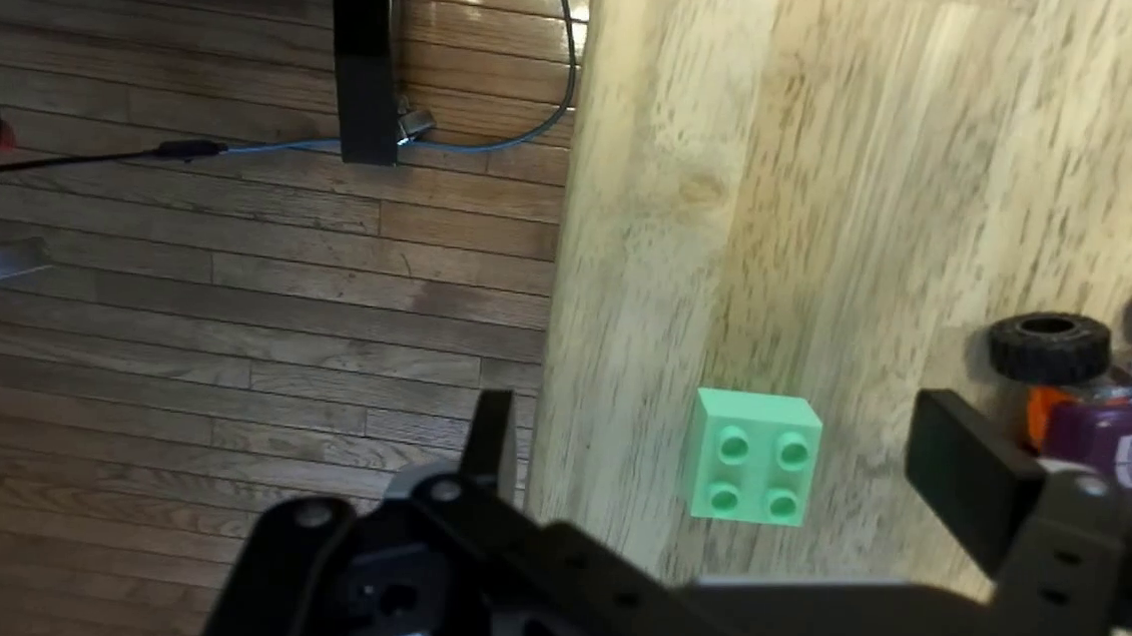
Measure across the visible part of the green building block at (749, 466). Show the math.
Physical span ≈ 3.6 cm
Opposite edges: (744, 520), (758, 394)
Apparent span = sqrt((758 - 744)^2 + (520 - 394)^2) = 127 px
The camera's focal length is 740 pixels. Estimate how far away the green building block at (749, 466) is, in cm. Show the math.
Distance from the camera = focal length * physical span / apparent span = 740 * 3.6 / 127 = 21.0 cm
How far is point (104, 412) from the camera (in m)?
1.291
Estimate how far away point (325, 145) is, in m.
1.112
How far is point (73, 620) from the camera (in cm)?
143.7
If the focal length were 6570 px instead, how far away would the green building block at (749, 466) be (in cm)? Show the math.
Distance from the camera = focal length * physical span / apparent span = 6570 * 3.6 / 127 = 186.2 cm
